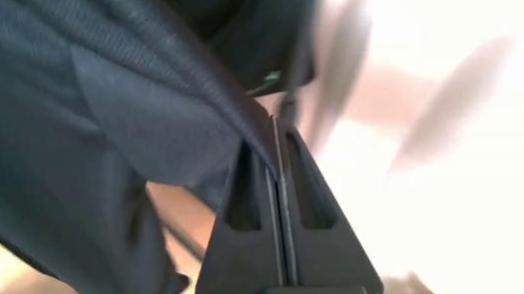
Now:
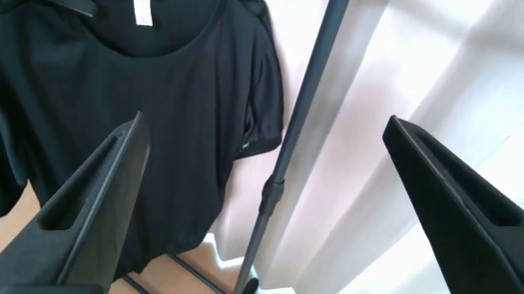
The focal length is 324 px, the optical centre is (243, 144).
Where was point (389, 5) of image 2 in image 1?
out of view
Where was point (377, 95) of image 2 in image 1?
out of view
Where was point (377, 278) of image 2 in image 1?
[417, 239]
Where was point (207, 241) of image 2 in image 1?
hidden
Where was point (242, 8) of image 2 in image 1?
out of view
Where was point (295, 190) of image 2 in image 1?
[324, 134]
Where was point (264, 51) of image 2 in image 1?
out of view
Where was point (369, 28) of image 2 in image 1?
out of view
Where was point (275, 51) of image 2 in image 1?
out of view
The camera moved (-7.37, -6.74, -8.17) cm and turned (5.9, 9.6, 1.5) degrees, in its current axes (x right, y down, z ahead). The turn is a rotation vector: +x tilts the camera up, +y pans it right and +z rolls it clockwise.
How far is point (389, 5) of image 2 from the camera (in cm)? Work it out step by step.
In image 1: out of view, so can't triangulate
Estimated depth ≈ 43.9 cm
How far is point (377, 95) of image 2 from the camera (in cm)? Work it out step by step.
In image 1: out of view, so can't triangulate
Estimated depth ≈ 54.2 cm
